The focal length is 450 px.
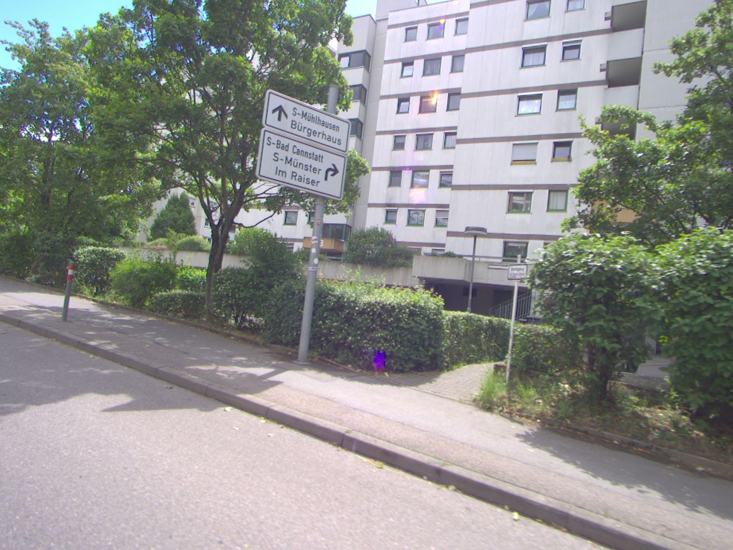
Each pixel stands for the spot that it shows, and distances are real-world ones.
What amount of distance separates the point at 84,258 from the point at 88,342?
7.71 metres

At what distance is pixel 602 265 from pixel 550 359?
6.10 feet

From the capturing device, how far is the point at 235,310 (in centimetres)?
967

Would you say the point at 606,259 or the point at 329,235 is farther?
the point at 329,235

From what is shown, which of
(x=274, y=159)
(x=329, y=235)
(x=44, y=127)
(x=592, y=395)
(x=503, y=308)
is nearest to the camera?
(x=592, y=395)

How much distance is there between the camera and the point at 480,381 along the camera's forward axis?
7418mm

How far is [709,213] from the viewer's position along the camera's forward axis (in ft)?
24.7

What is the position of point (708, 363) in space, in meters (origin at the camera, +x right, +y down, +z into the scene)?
(3.60, 0.90, 4.63)

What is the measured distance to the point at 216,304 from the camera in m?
9.74

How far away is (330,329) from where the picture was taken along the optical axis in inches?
304

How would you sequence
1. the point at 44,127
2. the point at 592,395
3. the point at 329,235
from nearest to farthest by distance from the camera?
the point at 592,395, the point at 44,127, the point at 329,235

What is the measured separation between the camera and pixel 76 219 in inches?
580

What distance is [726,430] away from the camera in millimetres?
5030

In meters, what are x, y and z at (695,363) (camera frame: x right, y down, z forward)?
(3.47, 0.89, 4.64)

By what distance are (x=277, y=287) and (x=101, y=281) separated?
8594 millimetres

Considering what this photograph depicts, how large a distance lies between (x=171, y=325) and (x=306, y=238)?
26.3 meters

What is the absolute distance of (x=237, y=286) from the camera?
9.30 metres

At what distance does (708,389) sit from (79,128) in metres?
18.2

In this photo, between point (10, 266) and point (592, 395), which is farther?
point (10, 266)

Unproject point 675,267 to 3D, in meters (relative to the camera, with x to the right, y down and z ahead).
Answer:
(3.38, -0.08, 4.85)

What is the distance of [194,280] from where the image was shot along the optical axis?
1822 centimetres

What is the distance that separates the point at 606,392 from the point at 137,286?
10379mm

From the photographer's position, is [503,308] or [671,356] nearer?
[671,356]
